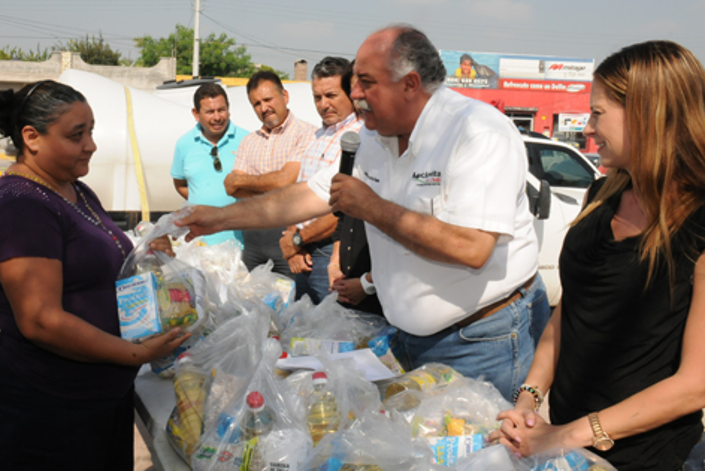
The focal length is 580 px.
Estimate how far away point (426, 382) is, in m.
1.871
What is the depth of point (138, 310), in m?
1.923
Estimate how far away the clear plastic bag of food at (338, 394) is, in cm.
175.7
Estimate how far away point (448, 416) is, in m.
1.677
